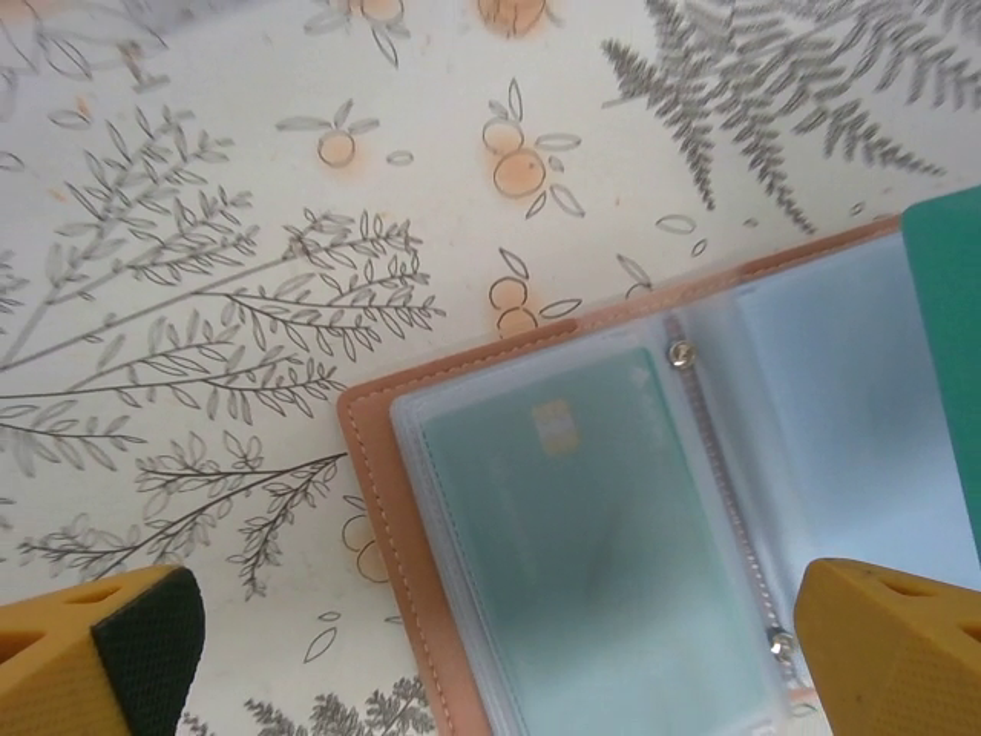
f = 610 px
How far to go forward till I'm level with the green card at [570, 514]?
a. 0.7 inches b. 0.2 inches c. 1.4 inches d. 0.4 inches
Answer:
c
Quick one: lateral offset from the jaws to the green card at [570, 514]? I need it in inches.
Answer:
0.7 inches right
